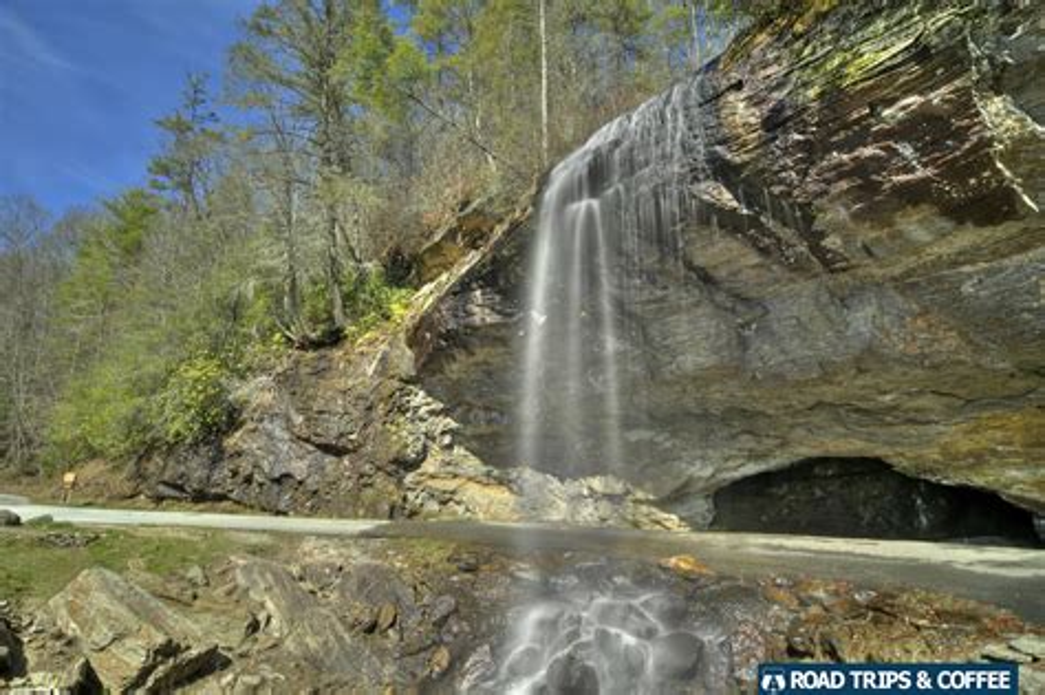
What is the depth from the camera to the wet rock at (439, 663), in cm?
544.9
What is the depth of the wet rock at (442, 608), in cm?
606.2
